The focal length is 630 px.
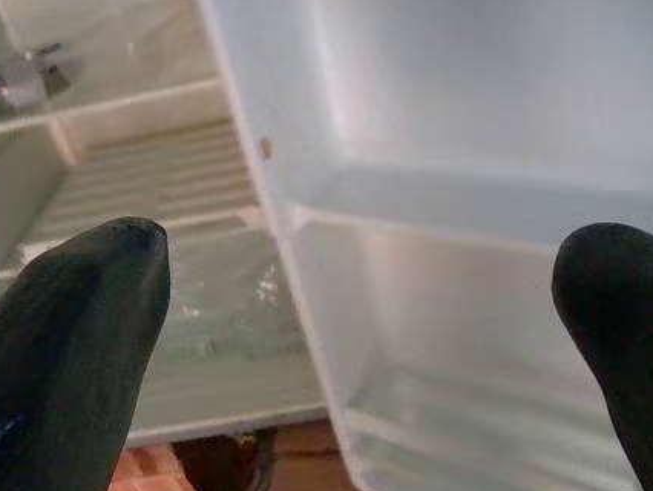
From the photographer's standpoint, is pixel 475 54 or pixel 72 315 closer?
pixel 72 315

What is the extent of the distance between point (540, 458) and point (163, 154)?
562mm

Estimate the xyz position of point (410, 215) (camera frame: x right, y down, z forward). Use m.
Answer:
(0.053, -0.019, 0.394)

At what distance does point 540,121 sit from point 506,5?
72mm

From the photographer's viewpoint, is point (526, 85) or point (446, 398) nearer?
point (526, 85)

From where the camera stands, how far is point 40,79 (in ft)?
2.053

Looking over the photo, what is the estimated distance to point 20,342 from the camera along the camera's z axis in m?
0.063

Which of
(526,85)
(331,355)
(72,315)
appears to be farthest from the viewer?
(331,355)

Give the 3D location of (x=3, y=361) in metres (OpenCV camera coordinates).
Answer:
(-0.031, 0.011, 0.061)

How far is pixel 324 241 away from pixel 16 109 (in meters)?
0.383

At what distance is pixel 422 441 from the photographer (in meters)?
0.545

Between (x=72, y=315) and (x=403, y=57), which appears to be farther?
(x=403, y=57)

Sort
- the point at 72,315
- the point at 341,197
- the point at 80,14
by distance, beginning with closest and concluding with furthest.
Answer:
the point at 72,315
the point at 341,197
the point at 80,14

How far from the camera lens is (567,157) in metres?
0.367

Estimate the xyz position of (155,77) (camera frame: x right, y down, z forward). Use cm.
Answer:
(-16.8, -16.5, 61.1)

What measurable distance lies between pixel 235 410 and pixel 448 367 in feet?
1.021

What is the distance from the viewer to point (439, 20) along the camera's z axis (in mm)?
356

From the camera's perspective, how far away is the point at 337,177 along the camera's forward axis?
0.440m

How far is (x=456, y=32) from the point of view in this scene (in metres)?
0.356

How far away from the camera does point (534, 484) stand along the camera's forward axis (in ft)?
1.675

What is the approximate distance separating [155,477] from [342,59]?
0.671 meters

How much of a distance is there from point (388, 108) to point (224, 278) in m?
0.390

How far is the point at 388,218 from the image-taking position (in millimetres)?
398
